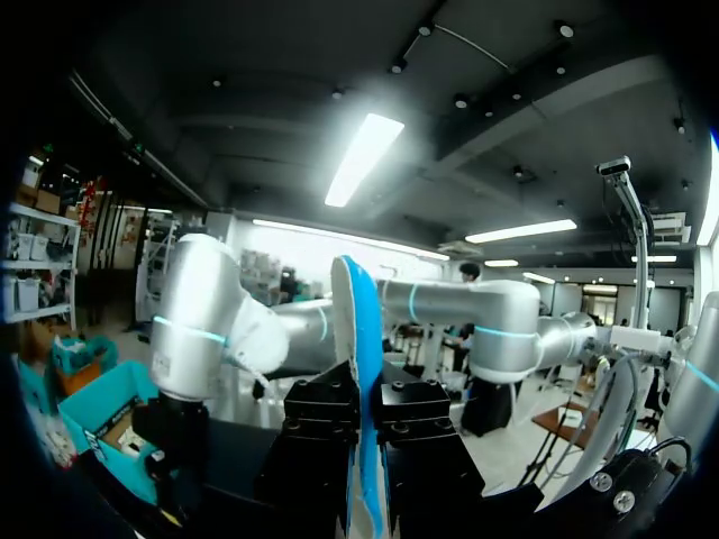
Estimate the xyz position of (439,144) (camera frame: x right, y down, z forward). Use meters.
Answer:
(0.821, -1.474, 2.276)

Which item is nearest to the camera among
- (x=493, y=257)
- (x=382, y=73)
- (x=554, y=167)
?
(x=382, y=73)

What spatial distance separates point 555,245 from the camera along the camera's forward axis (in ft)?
13.412

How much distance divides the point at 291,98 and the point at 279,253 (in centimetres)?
347.5

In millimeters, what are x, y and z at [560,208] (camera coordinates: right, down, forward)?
(3215, -1127, 2852)

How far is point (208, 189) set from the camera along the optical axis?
3.586 meters

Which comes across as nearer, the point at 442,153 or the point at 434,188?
the point at 442,153

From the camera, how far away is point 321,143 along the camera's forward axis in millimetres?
2650

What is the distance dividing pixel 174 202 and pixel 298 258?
11.485ft

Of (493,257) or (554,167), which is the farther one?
(493,257)

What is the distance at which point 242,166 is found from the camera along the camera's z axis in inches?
133.01

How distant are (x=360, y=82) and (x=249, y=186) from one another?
3476 mm

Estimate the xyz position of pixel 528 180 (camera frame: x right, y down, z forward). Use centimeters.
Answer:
(227.8, -134.8, 256.9)

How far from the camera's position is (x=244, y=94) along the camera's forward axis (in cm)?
173.6

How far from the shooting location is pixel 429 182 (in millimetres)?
3163

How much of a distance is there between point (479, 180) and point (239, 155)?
353.4cm

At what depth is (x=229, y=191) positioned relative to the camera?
4.332 meters

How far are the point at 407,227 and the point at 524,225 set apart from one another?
255.0 cm

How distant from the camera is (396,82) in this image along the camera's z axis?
1590 millimetres

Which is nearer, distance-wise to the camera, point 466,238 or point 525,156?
point 525,156

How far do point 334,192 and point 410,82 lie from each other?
172.4cm

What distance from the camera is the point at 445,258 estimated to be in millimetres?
5322

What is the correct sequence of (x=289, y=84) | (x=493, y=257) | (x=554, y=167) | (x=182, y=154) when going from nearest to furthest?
(x=289, y=84) → (x=554, y=167) → (x=182, y=154) → (x=493, y=257)
